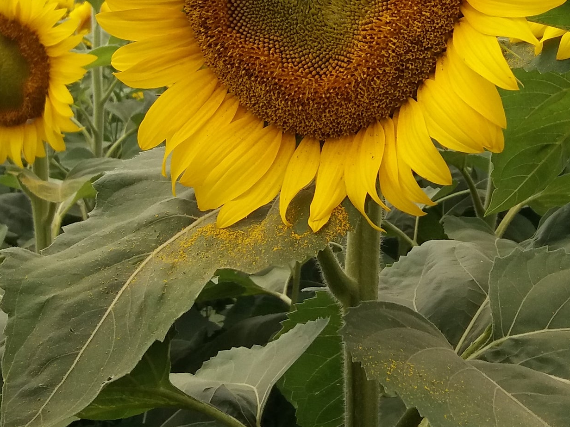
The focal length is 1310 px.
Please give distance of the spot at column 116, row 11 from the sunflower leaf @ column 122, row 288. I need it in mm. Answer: 158 millimeters
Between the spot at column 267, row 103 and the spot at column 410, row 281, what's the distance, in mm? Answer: 164 millimeters
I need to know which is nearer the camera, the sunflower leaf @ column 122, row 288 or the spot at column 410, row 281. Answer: The sunflower leaf @ column 122, row 288
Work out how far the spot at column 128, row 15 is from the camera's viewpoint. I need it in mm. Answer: 694 millimeters
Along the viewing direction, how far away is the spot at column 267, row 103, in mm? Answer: 689 millimeters
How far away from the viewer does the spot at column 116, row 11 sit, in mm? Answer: 692 millimeters
